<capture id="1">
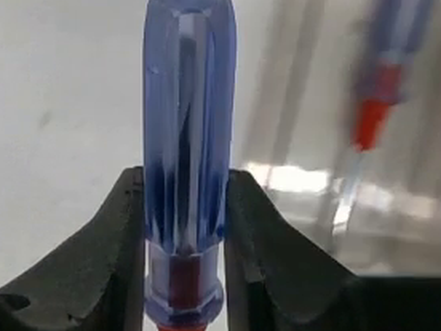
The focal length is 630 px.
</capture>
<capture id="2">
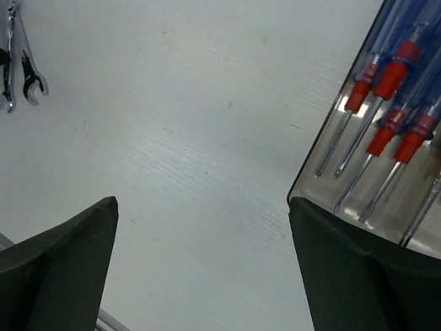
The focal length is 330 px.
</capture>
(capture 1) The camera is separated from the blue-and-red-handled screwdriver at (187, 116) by 0.117 metres.
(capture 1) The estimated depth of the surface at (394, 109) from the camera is 0.288 metres.
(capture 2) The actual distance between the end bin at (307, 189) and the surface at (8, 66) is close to 0.376 metres.
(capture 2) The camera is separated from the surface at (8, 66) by 0.391 metres.
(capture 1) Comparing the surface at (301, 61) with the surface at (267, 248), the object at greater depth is the surface at (301, 61).
